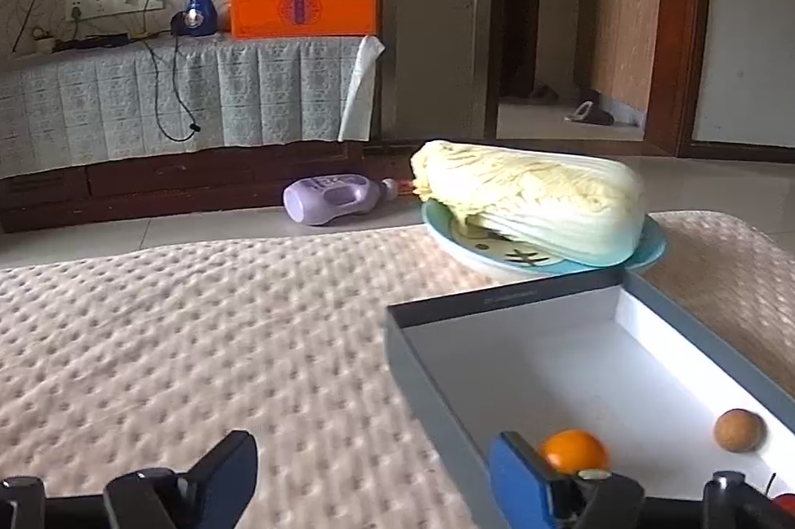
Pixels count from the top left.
Do you know how wide the cabbage at pixel (578, 208) is in cm? Round it.
Approx. 7 centimeters
How far do you reckon the cabbage at pixel (578, 208) is from the orange at pixel (573, 451) in cm? Round it.
Approx. 23 centimeters
Depth estimate for the orange at pixel (573, 451), please. Answer in cm. Round it.
Approx. 25 centimeters
I want to know how far the plate at pixel (460, 245) is from the camera. Answer in cm. Round it.
Approx. 42 centimeters
The cabbage at pixel (578, 208) — depth in cm? Round it.
Approx. 43 centimeters
